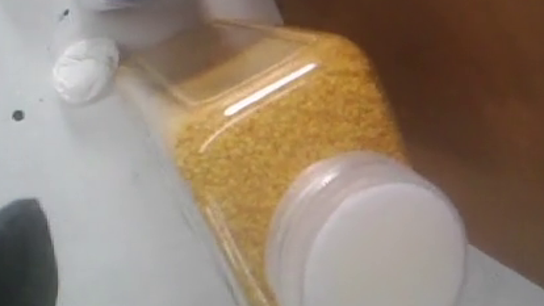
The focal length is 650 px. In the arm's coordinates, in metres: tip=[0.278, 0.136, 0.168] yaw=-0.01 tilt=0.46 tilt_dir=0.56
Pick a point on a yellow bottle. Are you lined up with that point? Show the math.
Yellow bottle: pixel (342, 246)
Spot straight below the gripper: (287, 234)
Error right in the picture ≈ 0.009 m
Error up in the picture ≈ -0.001 m
Picture right, in the arm's axes = (cos(yaw), sin(yaw)) = (cos(-0.01), sin(-0.01)) = (1.000, -0.010)
Picture up, in the arm's axes = (-sin(yaw), cos(yaw)) = (0.010, 1.000)
Move = error right × picture right + error up × picture up = 0.009 × (1.000, -0.010) + (-0.001) × (0.010, 1.000) = (0.009, -0.001) m
New position = tip + move = (0.278, 0.136) + (0.009, -0.001) = (0.287, 0.135) m
Length of the move = √(0.009² + (-0.001)²) = 0.009 m
Lined up (within 0.02 m)? 0.009 < 0.02, so yes
